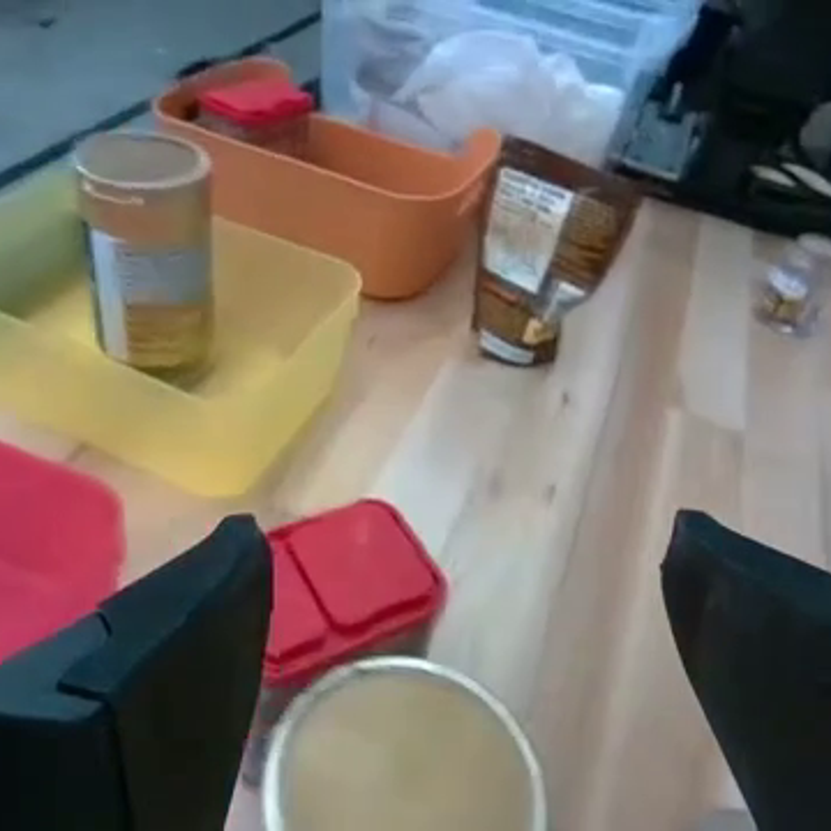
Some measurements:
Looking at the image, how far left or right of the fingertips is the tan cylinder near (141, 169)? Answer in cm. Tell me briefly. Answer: 12.5 cm to the left, roughly.
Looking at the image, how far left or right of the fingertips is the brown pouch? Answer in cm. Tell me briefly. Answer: 7.7 cm to the right, roughly.
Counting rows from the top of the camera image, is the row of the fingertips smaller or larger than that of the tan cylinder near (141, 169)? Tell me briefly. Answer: The row number is larger for the fingertips.
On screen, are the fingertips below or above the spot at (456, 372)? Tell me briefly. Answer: In the image, the fingertips are below the spot at (456, 372).
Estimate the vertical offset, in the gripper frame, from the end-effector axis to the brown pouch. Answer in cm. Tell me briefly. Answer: Moving 2.8 cm up aligns it.
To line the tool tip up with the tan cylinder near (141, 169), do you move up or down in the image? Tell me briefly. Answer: Up.
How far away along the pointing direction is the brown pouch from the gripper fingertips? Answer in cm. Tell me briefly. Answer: I'd say 31.9 cm.
